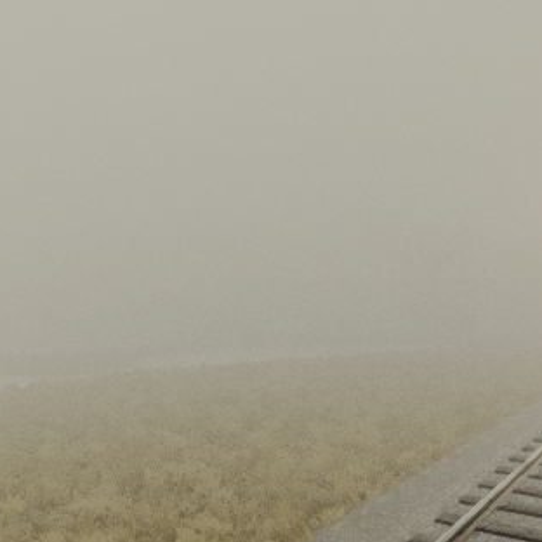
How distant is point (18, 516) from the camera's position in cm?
899

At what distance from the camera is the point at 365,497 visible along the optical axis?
35.7 ft

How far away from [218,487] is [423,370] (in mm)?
23760

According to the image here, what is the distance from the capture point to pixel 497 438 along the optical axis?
14.8 m

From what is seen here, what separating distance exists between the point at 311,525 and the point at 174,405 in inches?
547

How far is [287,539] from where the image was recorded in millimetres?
7959

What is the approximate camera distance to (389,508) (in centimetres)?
940

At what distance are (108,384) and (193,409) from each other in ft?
34.3

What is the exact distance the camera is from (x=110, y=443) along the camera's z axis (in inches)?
606

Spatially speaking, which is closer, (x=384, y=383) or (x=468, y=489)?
(x=468, y=489)

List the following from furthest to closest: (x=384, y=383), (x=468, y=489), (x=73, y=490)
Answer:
(x=384, y=383) > (x=73, y=490) > (x=468, y=489)

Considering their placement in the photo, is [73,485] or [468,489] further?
[73,485]

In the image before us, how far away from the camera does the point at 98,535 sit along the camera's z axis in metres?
7.60

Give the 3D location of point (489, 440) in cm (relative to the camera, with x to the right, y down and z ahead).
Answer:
(533, 440, 1460)

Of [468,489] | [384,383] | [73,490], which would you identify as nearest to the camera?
[468,489]

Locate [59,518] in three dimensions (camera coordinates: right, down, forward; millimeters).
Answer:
(-3965, 4693, 9423)

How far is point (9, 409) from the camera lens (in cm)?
2124

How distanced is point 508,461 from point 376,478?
103 inches

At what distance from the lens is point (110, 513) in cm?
915
